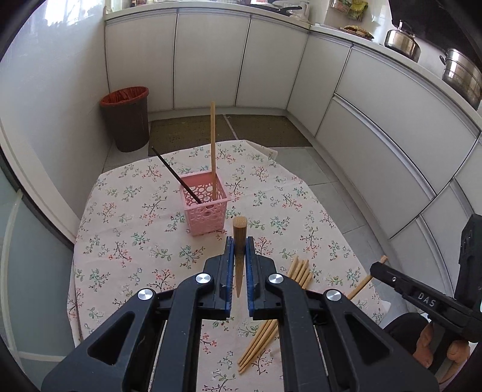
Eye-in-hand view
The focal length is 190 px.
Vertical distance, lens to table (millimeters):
335
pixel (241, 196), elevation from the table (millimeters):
0
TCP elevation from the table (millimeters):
213
